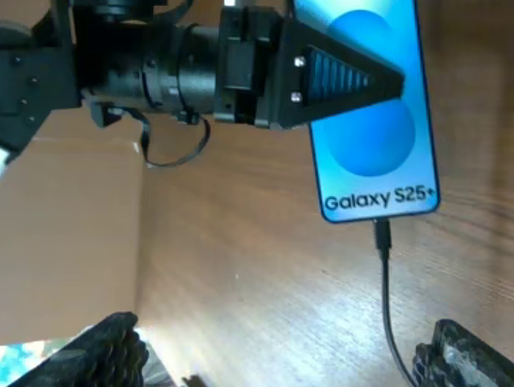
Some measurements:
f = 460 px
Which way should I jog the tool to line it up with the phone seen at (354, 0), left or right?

right

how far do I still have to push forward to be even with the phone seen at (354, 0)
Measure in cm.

around 23 cm

